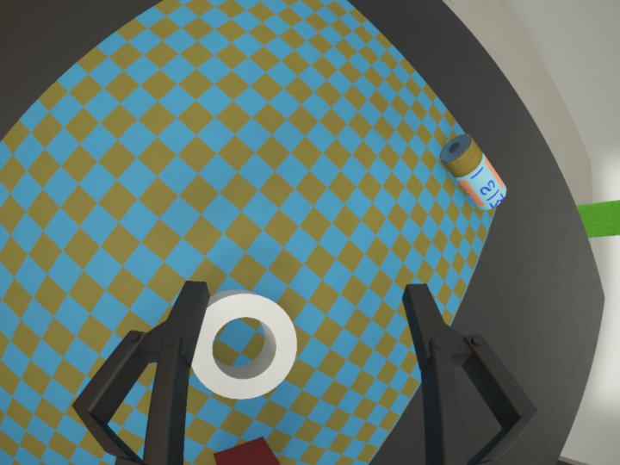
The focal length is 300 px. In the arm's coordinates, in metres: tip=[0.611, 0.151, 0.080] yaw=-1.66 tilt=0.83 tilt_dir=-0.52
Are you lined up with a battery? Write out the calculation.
Battery: at (473, 171)
Spot straight below the gripper: (269, 282)
Error right in the image: about 0.152 m
Error up in the image: about 0.081 m
Image right, in the arm's axes = (cos(yaw), sin(yaw)) = (cos(-1.66), sin(-1.66)) = (-0.089, -0.996)
Image up, in the arm's axes = (-sin(yaw), cos(yaw)) = (0.996, -0.089)
Move = error right * image right + error up * image up = 0.152 * (-0.089, -0.996) + 0.081 * (0.996, -0.089) = (0.067, -0.159) m
New position = tip + move = (0.611, 0.151) + (0.067, -0.159) = (0.678, -0.008) m
Distance to move = sqrt(0.067^2 + (-0.159)^2) = 0.173 m
Lined up (within 0.02 m)? 0.173 >= 0.02, so no
